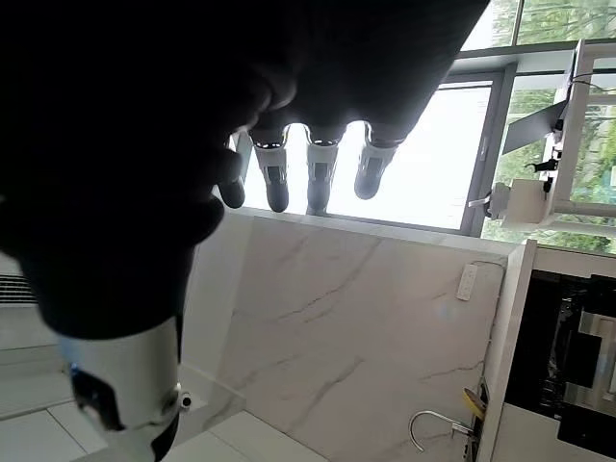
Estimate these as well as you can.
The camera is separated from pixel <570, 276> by 1059 mm.
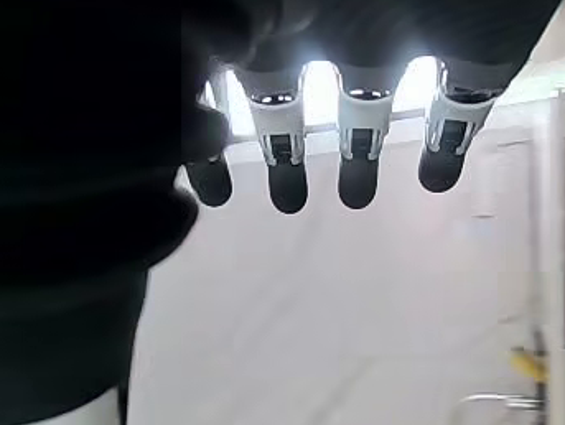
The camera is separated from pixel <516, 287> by 1680 mm.
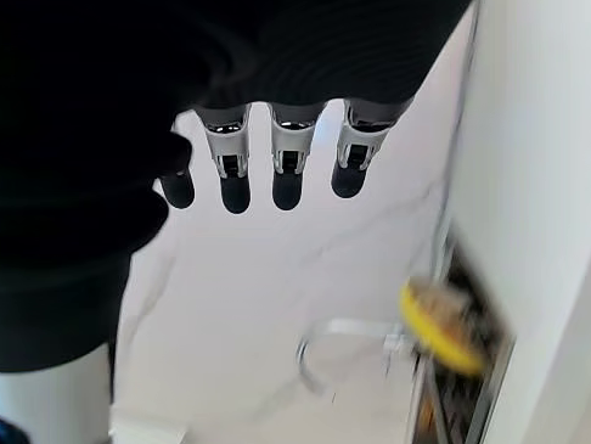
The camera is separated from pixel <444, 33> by 82 mm.
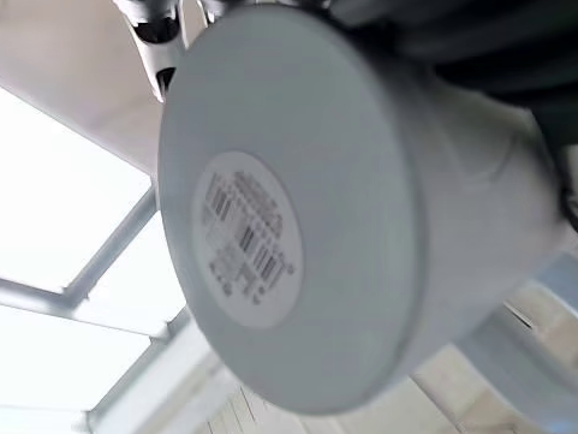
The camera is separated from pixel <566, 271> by 106 mm.
